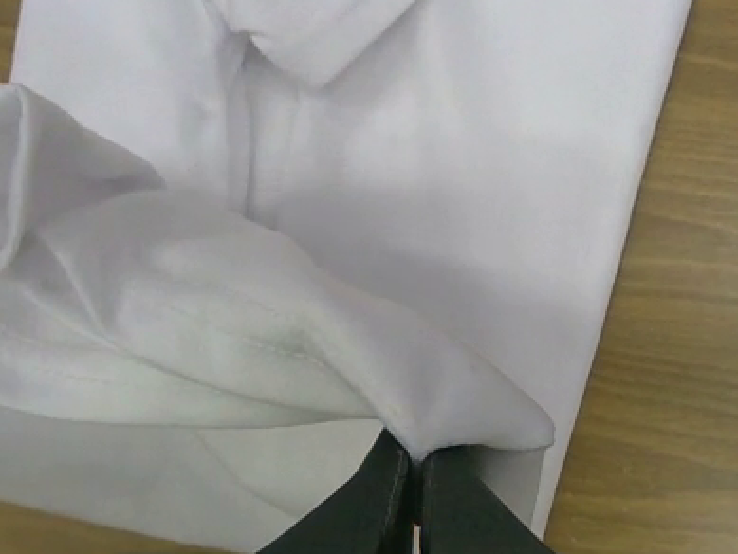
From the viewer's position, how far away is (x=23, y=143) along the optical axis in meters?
0.141

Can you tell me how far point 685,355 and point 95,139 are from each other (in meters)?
0.175

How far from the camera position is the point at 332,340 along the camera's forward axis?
131 millimetres

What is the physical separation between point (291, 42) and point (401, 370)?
0.146m

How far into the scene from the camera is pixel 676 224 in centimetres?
22.4

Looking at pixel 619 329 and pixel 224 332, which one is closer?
pixel 224 332

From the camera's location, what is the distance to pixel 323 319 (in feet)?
0.435

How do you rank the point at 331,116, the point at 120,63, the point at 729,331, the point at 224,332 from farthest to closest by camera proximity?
the point at 120,63 → the point at 331,116 → the point at 729,331 → the point at 224,332

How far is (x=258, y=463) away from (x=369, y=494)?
6.08 inches

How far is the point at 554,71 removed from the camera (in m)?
0.233

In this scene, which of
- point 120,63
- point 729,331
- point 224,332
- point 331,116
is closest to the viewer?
point 224,332

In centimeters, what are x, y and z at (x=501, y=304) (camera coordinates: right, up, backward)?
(4.3, -0.9, -24.0)

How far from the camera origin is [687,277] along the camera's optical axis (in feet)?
0.731

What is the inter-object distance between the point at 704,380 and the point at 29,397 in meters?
0.185

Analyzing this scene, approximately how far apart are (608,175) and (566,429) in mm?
82

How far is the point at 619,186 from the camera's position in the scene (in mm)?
228

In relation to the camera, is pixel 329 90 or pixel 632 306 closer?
pixel 632 306

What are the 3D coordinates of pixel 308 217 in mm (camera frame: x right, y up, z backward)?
(-20, 20, -259)

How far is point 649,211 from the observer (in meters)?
0.226

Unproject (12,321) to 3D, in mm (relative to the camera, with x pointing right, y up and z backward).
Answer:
(-71, -9, -157)

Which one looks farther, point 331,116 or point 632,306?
point 331,116

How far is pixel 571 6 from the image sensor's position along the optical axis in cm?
23.2

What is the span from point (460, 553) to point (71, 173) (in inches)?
4.40
